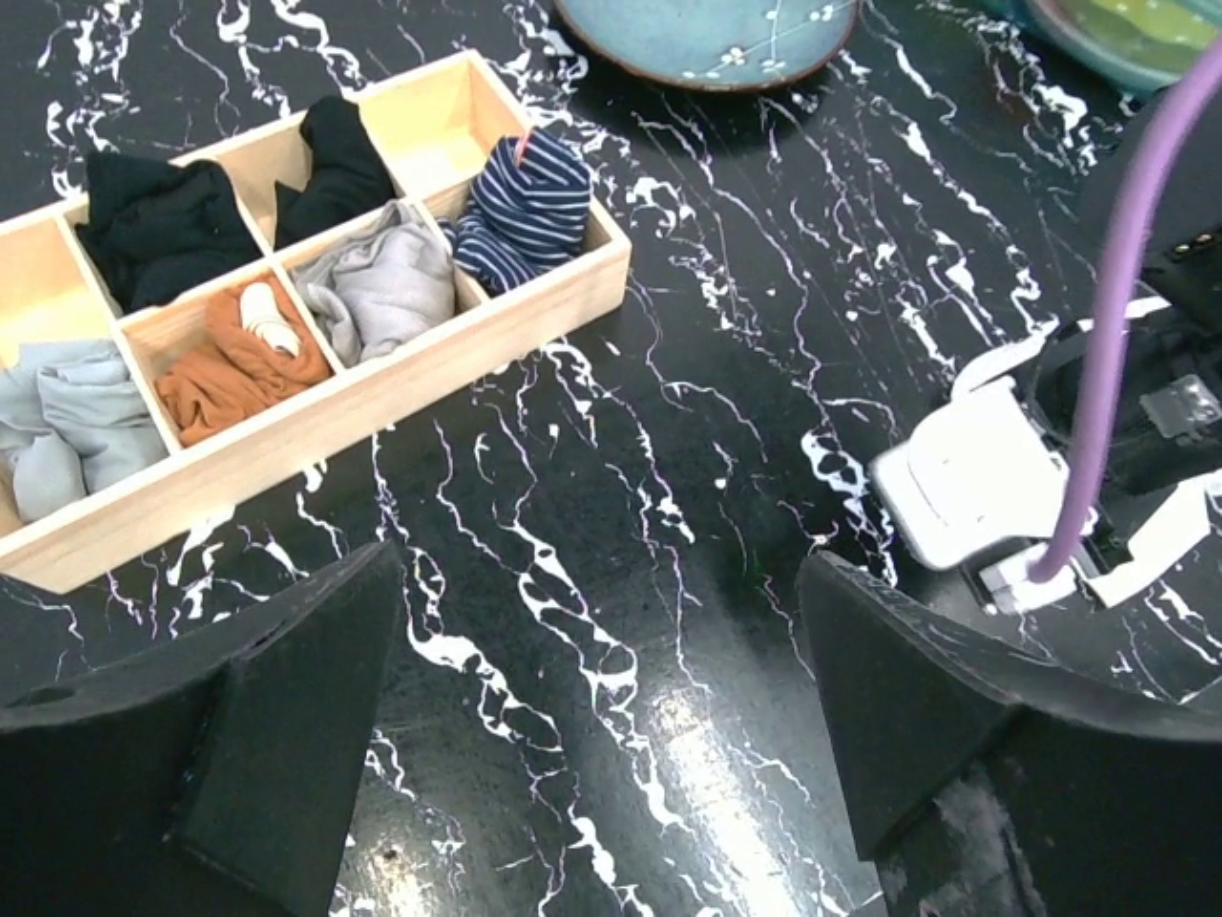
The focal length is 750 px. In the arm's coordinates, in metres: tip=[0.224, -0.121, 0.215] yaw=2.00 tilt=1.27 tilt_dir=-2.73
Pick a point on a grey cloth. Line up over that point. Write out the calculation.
Grey cloth: pixel (379, 287)
Spot straight below the gripper: (569, 687)
Offset right in the picture ≈ -0.098 m
Offset up in the picture ≈ 0.171 m
Picture right, in the arm's axes = (cos(yaw), sin(yaw)) = (cos(2.00), sin(2.00)) = (-0.416, 0.909)
Picture up, in the arm's axes = (-sin(yaw), cos(yaw)) = (-0.909, -0.416)
Move = offset right × picture right + offset up × picture up = -0.098 × (-0.416, 0.909) + 0.171 × (-0.909, -0.416) = (-0.115, -0.160) m
Goal = tip + move = (0.224, -0.121) + (-0.115, -0.160) = (0.109, -0.281) m
Length of the move = √((-0.115)² + (-0.160)²) = 0.197 m
Lined up before moving (within 0.02 m)? 0.197 ≥ 0.02, so no
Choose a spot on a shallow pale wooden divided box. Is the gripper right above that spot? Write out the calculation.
Shallow pale wooden divided box: pixel (434, 119)
Spot straight below the gripper: (569, 687)
Offset right in the picture ≈ -0.092 m
Offset up in the picture ≈ 0.314 m
Picture right, in the arm's axes = (cos(yaw), sin(yaw)) = (cos(2.00), sin(2.00)) = (-0.416, 0.909)
Picture up, in the arm's axes = (-sin(yaw), cos(yaw)) = (-0.909, -0.416)
Move = offset right × picture right + offset up × picture up = -0.092 × (-0.416, 0.909) + 0.314 × (-0.909, -0.416) = (-0.247, -0.214) m
Goal = tip + move = (0.224, -0.121) + (-0.247, -0.214) = (-0.023, -0.335) m
Length of the move = √((-0.247)² + (-0.214)²) = 0.327 m
Lined up (within 0.02 m)? 0.327 ≥ 0.02, so no
